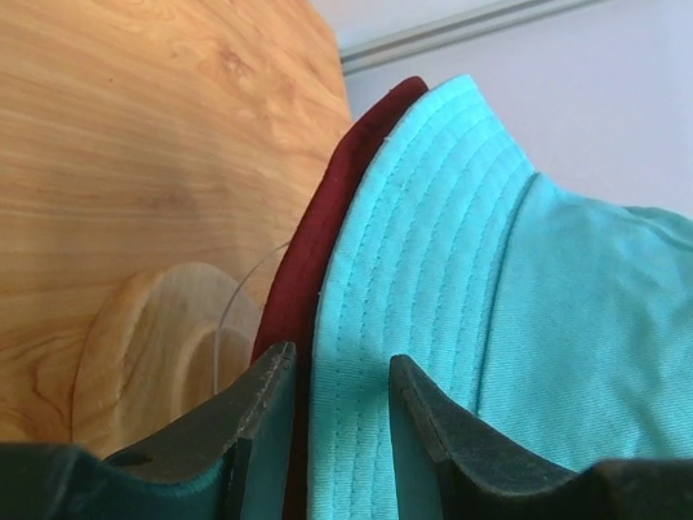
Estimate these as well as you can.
Which horizontal direction in the frame leads the wooden stand at pixel (163, 352) to the teal brim at pixel (368, 302)?
Answer: right
If the wooden stand at pixel (163, 352) were pushed to the teal brim at pixel (368, 302), would it move closer to the viewer or farther from the viewer?
Answer: closer
